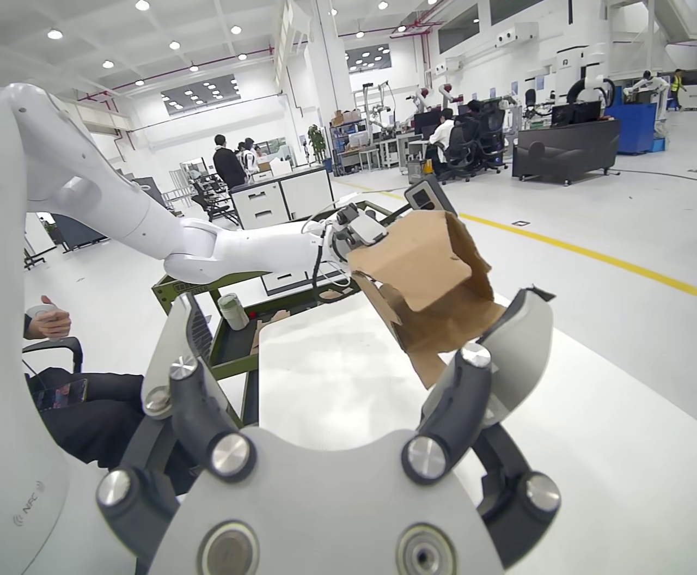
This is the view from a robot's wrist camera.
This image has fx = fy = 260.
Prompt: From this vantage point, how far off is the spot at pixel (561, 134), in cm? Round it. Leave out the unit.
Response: 289

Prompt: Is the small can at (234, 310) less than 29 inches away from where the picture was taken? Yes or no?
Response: No

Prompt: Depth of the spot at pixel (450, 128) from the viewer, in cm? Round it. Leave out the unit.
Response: 374

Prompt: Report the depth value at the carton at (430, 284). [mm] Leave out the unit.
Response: 154

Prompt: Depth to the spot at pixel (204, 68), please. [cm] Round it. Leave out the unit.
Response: 542

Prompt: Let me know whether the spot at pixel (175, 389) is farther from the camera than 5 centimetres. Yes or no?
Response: Yes

